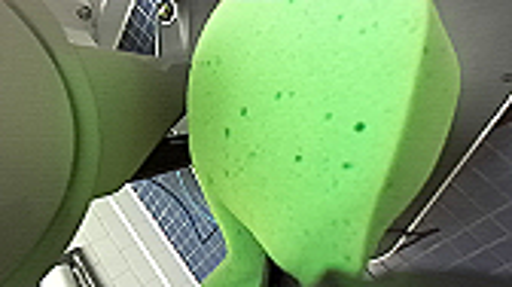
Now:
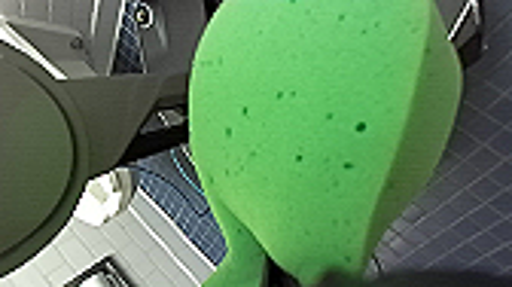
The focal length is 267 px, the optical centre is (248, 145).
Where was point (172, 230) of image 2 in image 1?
[153, 231]
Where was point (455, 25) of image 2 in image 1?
out of view
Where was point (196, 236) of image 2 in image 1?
[177, 241]
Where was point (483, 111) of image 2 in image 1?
out of view
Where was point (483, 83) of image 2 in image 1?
out of view
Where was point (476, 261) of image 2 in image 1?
out of view
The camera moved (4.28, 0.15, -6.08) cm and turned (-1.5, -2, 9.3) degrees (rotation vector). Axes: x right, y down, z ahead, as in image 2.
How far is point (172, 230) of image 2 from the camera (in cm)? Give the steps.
Same point in image 1: (153, 231)
Lens distortion: small
With the camera's turn undone = (153, 231) rotated by (1.5, 2, -9.3) degrees = (178, 236)
Disparity in x = 178 − 172 = 6 px, too small to triangulate
Estimated depth ≈ 118.6 cm
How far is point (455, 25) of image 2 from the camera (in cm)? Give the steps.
Same point in image 1: out of view, so can't triangulate
Estimated depth ≈ 33.4 cm
